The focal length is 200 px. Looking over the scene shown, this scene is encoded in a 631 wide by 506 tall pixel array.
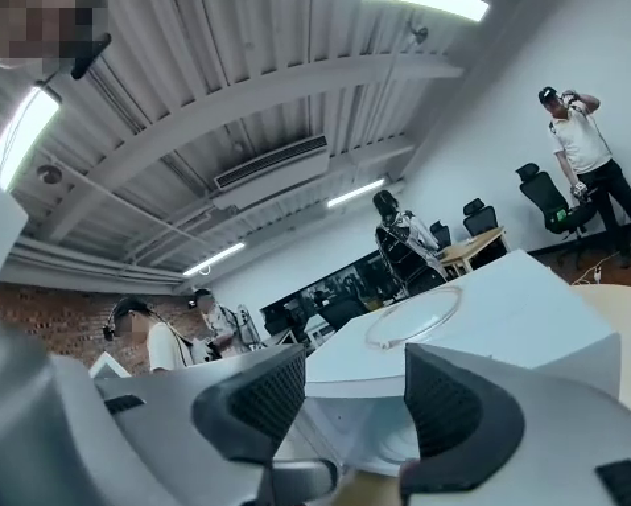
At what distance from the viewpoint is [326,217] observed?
4.27m

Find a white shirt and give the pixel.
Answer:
(585, 149)

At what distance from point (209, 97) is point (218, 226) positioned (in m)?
1.91

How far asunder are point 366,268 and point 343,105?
3141 millimetres

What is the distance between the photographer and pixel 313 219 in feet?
14.02

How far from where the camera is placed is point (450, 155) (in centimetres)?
249.9

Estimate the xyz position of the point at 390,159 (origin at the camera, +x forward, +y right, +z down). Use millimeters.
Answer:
(3677, 1489, -1962)

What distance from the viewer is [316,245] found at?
4.42m

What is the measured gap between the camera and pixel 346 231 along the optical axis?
14.584 ft

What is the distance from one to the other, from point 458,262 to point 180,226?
11.257 feet

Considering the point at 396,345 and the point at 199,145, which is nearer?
the point at 396,345

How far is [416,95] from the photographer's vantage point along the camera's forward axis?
2.25m

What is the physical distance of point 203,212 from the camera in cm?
253.7

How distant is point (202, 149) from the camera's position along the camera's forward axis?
199.4cm

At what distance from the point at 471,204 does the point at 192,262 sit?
5.32 metres

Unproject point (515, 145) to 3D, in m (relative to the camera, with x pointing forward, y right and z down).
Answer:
(1.457, 2.328, -1.314)

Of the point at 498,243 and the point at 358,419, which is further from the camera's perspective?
the point at 498,243

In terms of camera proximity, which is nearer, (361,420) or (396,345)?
(396,345)
